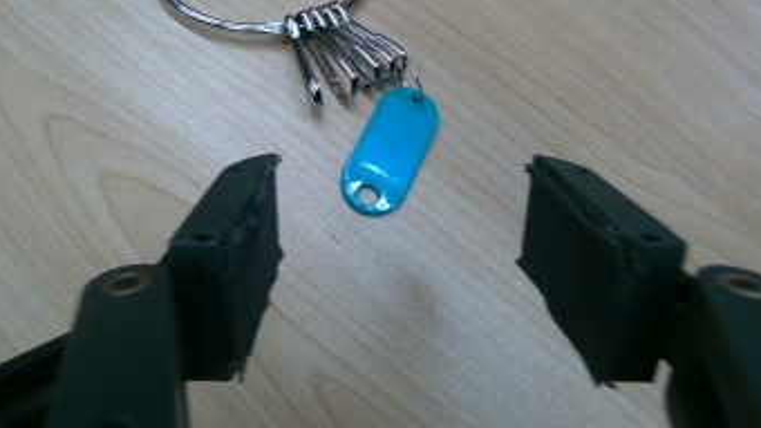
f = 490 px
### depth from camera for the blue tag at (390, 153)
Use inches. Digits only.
6.3

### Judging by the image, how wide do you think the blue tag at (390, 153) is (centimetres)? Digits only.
2.1

